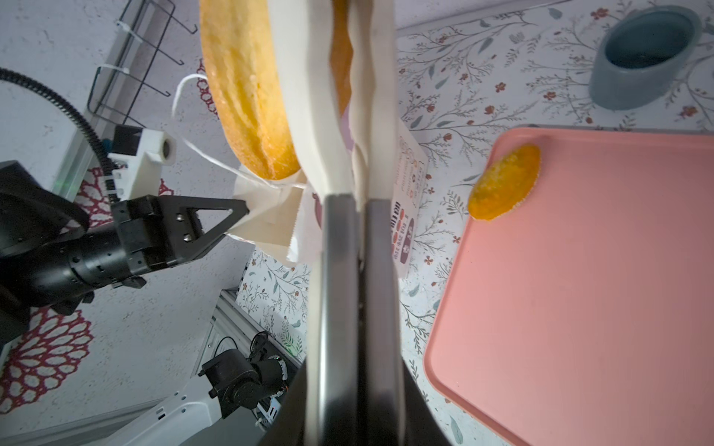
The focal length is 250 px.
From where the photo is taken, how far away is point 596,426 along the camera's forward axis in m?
0.268

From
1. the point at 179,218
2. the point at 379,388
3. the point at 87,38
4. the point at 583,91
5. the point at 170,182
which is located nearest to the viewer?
the point at 379,388

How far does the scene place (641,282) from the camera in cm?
27.5

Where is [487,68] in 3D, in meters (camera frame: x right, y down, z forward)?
(0.235, -0.247, 0.442)

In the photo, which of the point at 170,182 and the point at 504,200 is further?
the point at 170,182

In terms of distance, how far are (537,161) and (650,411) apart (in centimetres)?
26.8

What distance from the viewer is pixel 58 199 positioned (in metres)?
0.223

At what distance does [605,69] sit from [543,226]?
184mm

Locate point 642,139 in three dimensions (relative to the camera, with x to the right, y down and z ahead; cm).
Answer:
(35.0, -8.9, 30.2)

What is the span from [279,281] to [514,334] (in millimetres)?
478

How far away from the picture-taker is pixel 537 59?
15.71 inches

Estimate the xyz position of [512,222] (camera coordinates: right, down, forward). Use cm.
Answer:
(22.7, 0.7, 35.9)

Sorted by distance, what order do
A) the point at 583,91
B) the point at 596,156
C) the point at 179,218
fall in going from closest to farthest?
the point at 179,218 < the point at 596,156 < the point at 583,91

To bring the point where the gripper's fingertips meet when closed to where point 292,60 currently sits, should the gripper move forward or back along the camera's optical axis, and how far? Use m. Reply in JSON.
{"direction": "back", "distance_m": 0.032}

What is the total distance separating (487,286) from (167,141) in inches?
17.36

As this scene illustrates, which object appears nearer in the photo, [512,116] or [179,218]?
[179,218]

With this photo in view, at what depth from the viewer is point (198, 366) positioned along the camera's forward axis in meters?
0.700

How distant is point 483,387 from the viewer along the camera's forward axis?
0.330 meters

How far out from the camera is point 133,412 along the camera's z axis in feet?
1.972

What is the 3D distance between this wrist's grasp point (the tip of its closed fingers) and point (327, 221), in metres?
0.057

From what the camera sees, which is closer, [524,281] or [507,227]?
[524,281]

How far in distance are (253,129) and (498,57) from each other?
1.619 ft

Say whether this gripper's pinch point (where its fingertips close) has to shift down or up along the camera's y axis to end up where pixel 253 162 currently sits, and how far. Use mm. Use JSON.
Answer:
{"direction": "up", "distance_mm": 75}

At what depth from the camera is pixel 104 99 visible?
1.458 feet

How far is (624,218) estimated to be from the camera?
0.295 metres

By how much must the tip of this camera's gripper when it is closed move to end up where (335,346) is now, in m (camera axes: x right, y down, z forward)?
(-0.004, -0.022, -0.035)

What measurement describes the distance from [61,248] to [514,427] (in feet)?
1.713
